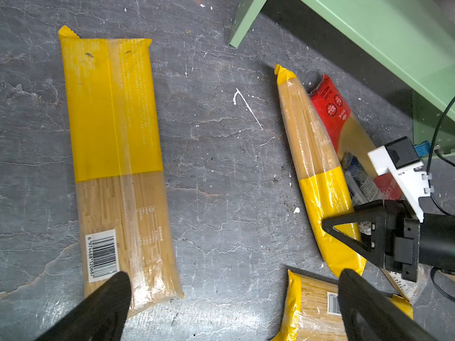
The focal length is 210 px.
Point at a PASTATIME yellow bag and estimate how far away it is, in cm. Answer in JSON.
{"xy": [120, 187], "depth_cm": 20.7}
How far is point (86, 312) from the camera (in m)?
0.071
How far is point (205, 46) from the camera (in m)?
0.307
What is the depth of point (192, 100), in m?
0.284
